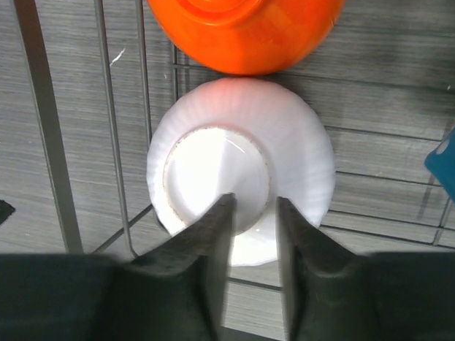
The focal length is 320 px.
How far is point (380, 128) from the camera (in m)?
0.219
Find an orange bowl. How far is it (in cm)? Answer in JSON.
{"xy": [247, 32], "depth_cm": 14.3}
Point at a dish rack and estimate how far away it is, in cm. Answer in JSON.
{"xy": [58, 188], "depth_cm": 15.3}
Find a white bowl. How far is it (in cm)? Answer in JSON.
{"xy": [241, 143], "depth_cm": 13.9}
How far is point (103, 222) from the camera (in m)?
0.310
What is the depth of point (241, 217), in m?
0.145
